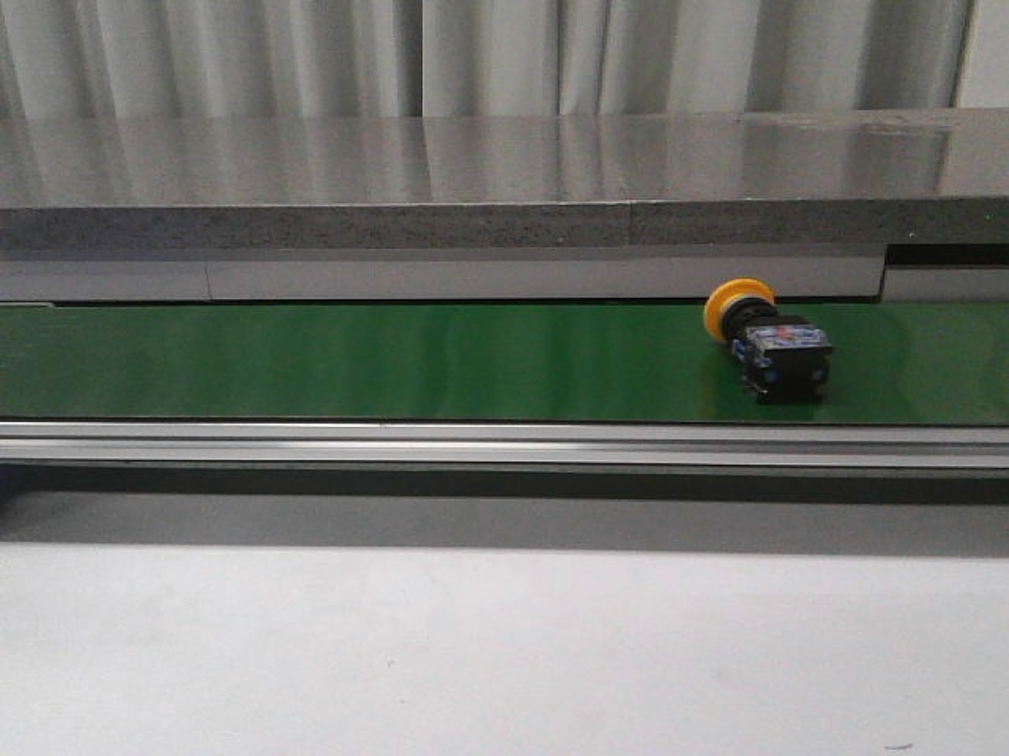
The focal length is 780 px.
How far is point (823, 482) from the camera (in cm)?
42.3
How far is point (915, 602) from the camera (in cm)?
33.8
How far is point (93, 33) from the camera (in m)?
1.299
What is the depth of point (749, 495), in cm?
41.4
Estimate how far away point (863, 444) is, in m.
0.353
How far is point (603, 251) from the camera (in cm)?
67.4
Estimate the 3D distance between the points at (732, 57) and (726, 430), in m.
1.012
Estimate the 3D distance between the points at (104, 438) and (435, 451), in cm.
16.0
